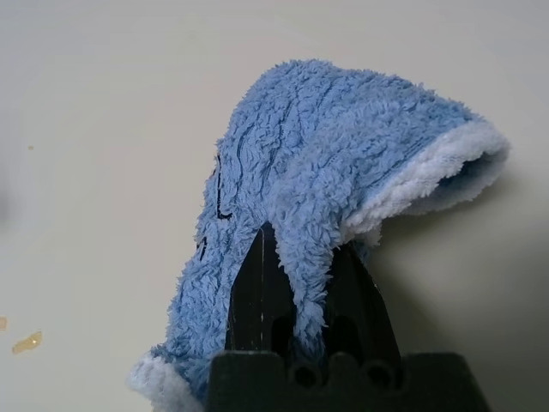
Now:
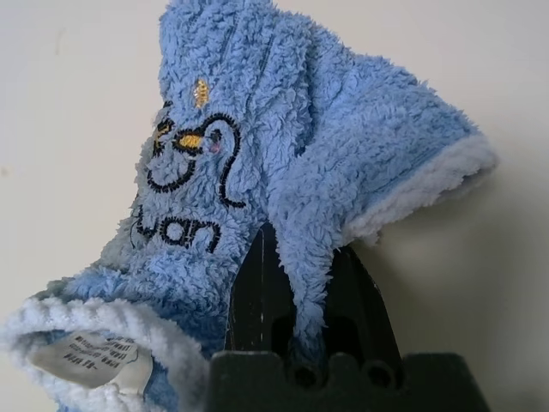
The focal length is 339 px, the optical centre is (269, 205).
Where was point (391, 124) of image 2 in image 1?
moved
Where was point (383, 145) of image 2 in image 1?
moved
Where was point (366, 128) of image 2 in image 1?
moved
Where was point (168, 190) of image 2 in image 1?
moved
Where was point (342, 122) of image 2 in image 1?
moved
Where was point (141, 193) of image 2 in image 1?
moved
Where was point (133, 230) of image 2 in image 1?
moved
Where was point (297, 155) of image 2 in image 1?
moved
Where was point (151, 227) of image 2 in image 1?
moved
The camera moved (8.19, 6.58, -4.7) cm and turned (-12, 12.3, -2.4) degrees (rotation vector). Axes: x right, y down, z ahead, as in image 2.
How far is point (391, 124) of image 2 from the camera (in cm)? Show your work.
In image 1: it moved, so can't triangulate
Depth: about 9.3 cm
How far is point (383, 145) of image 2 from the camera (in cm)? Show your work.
In image 1: it moved, so can't triangulate
Depth: about 9.2 cm
